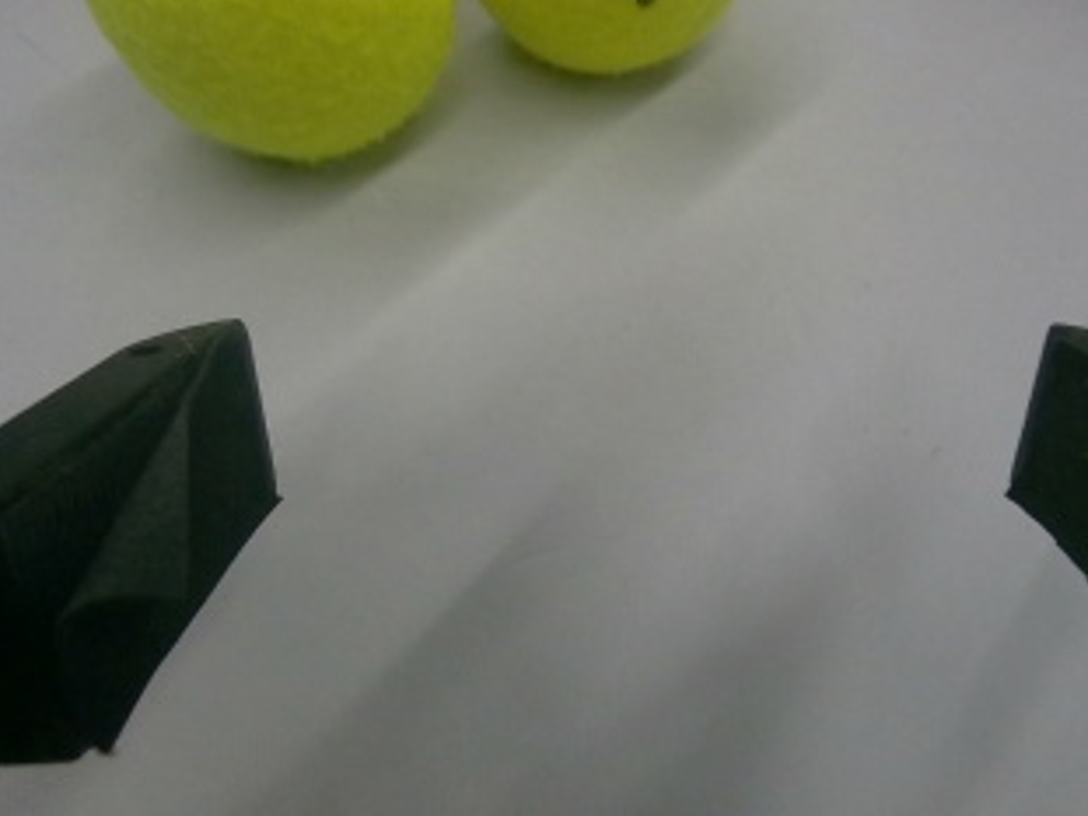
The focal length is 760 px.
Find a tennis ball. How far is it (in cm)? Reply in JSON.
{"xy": [292, 61], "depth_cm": 13.3}
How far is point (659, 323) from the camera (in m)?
0.155
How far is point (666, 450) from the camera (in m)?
0.141
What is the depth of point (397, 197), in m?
0.167
